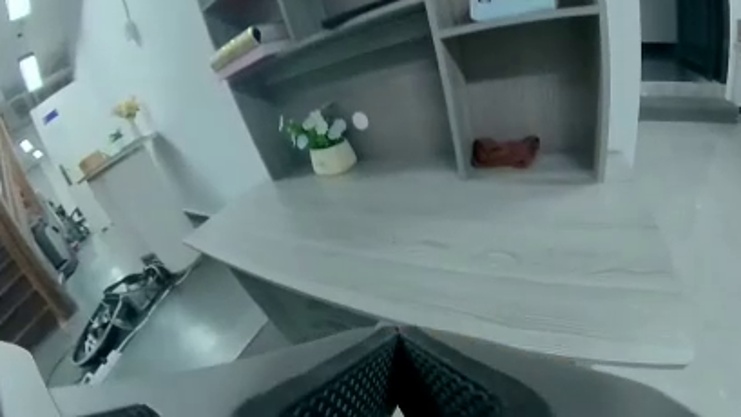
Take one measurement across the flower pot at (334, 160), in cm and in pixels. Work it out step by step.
Physical span ≈ 11.9 cm
Edges: (312, 165), (354, 153)
Span in pixels = √((354 − 312)² + (165 − 153)²) = 44 px
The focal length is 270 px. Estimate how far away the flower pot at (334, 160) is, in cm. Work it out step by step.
Distance from the camera = focal length × physical span / span in pixels = 270 × 11.9 / 44 = 73.0 cm
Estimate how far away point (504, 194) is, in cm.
44.9
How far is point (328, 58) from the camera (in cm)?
62.6
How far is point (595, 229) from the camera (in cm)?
32.6
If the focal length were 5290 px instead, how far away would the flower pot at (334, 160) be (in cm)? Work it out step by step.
Distance from the camera = focal length × physical span / span in pixels = 5290 × 11.9 / 44 = 1430.7 cm
